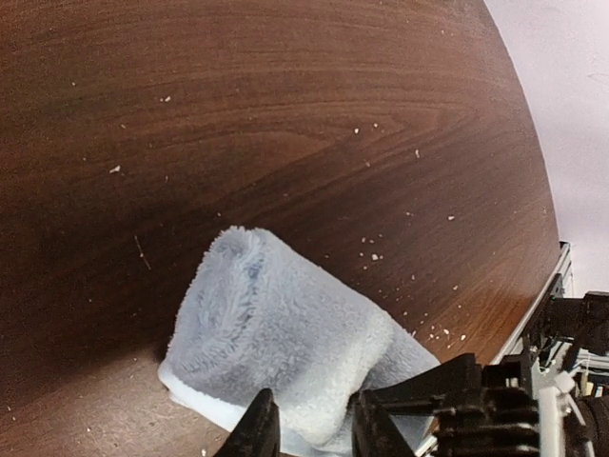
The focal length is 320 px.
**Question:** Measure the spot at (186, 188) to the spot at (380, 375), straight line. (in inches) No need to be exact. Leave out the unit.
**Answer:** 5

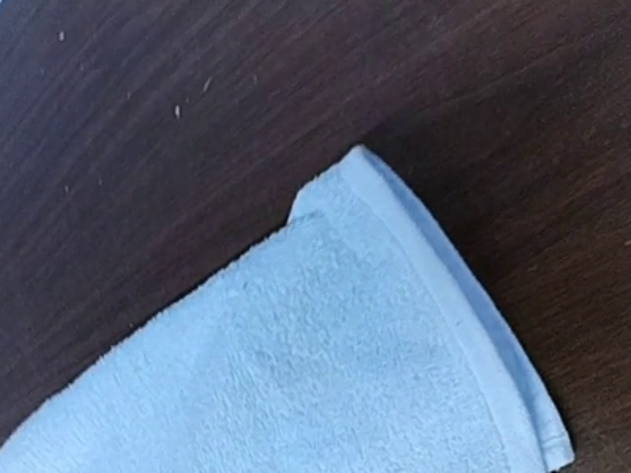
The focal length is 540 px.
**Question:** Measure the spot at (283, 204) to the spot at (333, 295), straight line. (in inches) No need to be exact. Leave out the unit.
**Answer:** 2

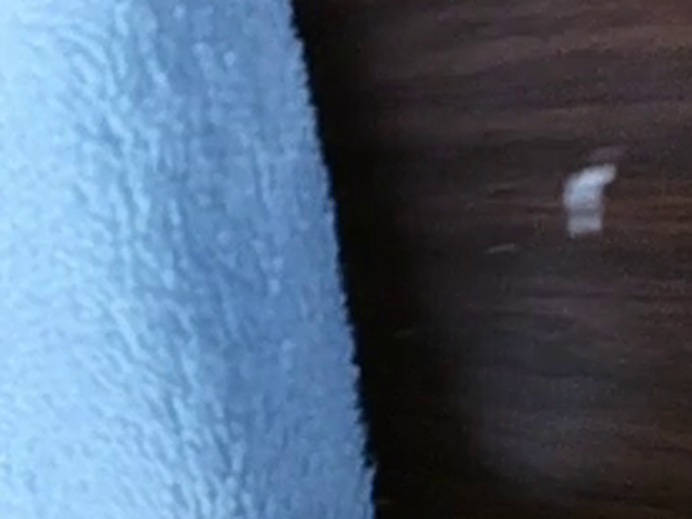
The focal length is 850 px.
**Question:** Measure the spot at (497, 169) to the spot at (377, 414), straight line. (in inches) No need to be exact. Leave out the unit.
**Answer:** 1

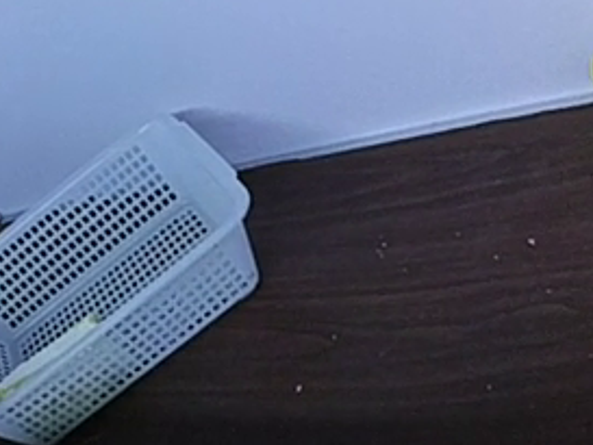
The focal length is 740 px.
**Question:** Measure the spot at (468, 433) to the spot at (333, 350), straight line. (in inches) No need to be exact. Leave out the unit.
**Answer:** 6

